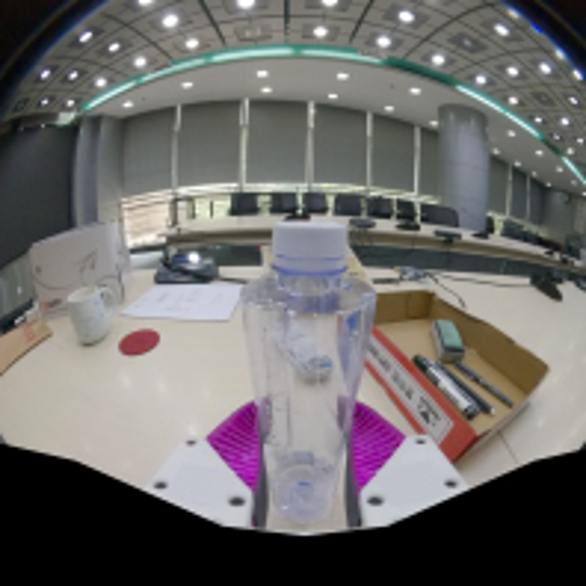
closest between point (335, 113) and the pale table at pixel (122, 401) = the pale table at pixel (122, 401)
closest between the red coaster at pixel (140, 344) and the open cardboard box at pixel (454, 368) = the open cardboard box
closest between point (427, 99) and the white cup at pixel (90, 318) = the white cup at pixel (90, 318)
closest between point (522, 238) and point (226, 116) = point (522, 238)
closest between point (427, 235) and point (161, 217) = point (427, 235)
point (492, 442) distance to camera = 21 cm
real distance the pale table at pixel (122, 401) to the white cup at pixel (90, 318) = 21 cm
